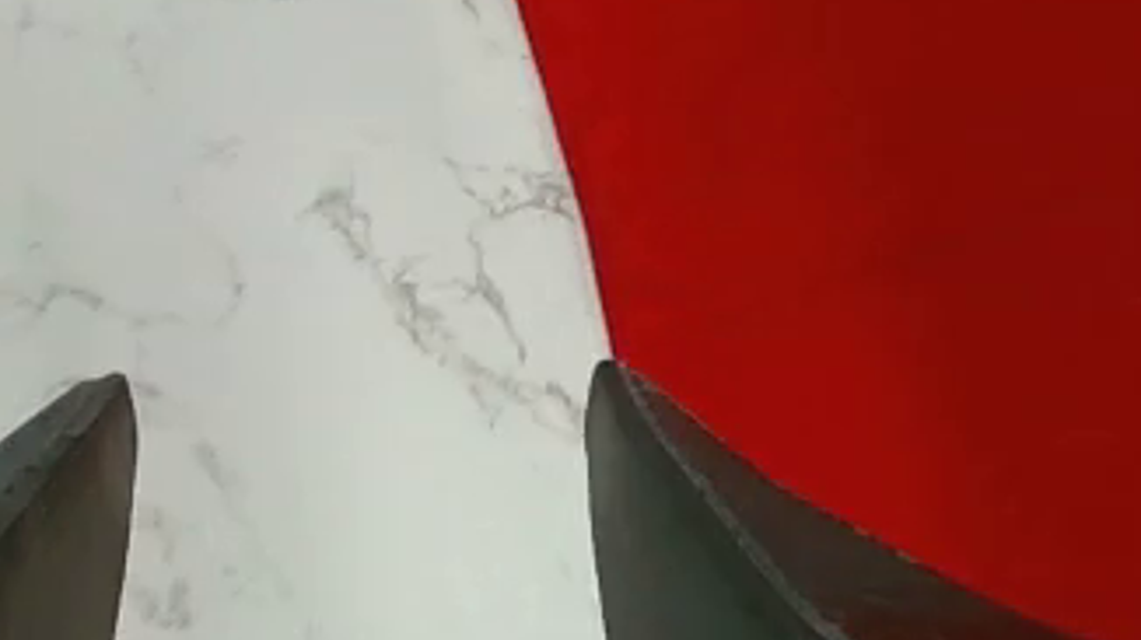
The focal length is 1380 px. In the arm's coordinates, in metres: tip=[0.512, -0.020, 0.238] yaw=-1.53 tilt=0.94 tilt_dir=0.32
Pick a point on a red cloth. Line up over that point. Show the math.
Red cloth: pixel (1006, 43)
Spot straight below the gripper: (674, 310)
Error right in the image ≈ 0.080 m
Error up in the image ≈ 0.065 m
Image right, in the arm's axes = (cos(yaw), sin(yaw)) = (cos(-1.53), sin(-1.53)) = (0.041, -0.999)
Image up, in the arm's axes = (-sin(yaw), cos(yaw)) = (0.999, 0.041)
Move = error right × image right + error up × image up = 0.080 × (0.041, -0.999) + 0.065 × (0.999, 0.041) = (0.068, -0.077) m
Target = tip + move = (0.512, -0.020) + (0.068, -0.077) = (0.580, -0.097) m
Distance to move = √(0.068² + (-0.077)²) = 0.103 m
Already lined up (within 0.02 m)? 0.103 ≥ 0.02, so no
